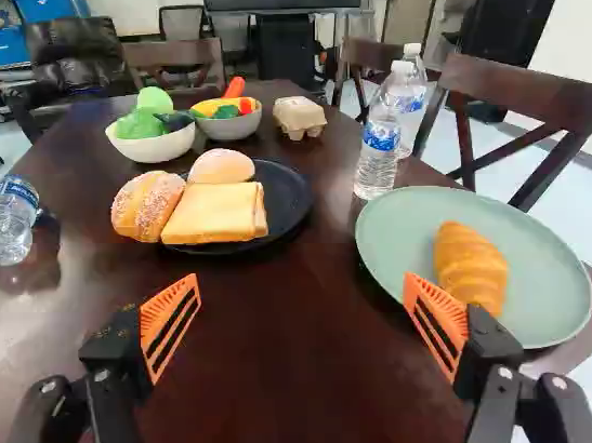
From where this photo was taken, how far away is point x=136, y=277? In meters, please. 0.305 meters.
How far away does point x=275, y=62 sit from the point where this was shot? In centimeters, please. I'd say 271.2 centimeters.
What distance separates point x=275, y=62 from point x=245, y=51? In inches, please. About 15.5 inches.
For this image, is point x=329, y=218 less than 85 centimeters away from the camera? yes
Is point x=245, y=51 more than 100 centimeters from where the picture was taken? yes
